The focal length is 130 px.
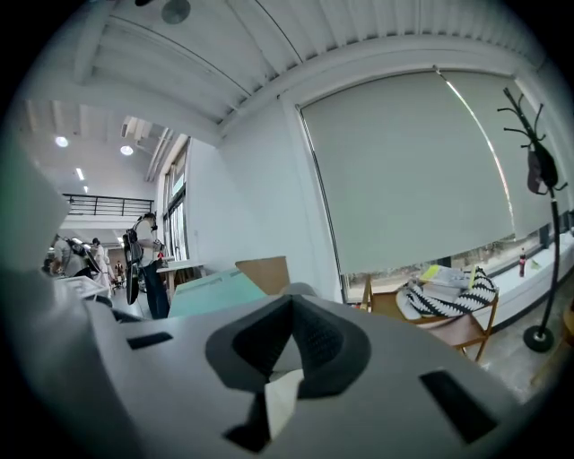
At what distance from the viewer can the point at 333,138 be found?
3.588 ft

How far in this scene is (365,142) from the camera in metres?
0.956

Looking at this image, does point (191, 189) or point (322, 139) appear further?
point (191, 189)

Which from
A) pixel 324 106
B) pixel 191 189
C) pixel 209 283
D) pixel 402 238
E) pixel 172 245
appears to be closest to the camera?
pixel 209 283

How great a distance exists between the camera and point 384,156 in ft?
2.922

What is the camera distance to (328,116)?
109.3 centimetres

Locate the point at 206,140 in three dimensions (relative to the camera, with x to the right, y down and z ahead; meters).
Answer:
(-1.190, -1.274, 1.507)

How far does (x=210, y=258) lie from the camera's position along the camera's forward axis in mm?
1710

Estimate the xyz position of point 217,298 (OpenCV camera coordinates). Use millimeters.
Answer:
(-146, 131, 231)

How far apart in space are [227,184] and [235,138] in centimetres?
62.4

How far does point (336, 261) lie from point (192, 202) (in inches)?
95.03

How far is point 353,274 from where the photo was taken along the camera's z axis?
1.095 meters

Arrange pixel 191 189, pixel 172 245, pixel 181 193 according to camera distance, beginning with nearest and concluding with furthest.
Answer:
pixel 191 189, pixel 181 193, pixel 172 245

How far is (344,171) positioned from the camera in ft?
3.479

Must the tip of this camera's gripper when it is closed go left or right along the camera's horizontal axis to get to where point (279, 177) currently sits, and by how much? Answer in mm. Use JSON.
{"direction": "left", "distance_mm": 103}

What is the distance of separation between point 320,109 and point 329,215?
1143 millimetres

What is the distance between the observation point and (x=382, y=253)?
92.6 cm

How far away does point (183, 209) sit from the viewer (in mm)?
2990

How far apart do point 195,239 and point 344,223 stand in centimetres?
222.5

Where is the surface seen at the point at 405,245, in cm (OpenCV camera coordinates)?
(85.4, 10.5, 84.0)

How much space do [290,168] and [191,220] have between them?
6.496ft

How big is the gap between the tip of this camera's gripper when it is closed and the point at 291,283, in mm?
1032

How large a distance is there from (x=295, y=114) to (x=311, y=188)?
0.867 metres

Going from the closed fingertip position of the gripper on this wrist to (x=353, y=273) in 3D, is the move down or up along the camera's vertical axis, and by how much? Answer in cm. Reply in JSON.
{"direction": "down", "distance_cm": 30.1}

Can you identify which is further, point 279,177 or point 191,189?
point 191,189

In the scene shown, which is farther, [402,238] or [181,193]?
[181,193]

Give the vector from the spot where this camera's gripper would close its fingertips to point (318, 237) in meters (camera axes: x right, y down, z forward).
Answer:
(0.203, -0.010, 0.863)
